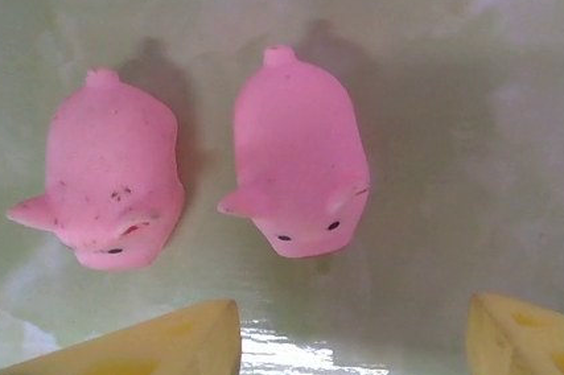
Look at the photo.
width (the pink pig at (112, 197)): 3.6 cm.
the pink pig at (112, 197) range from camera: 11.7 cm.
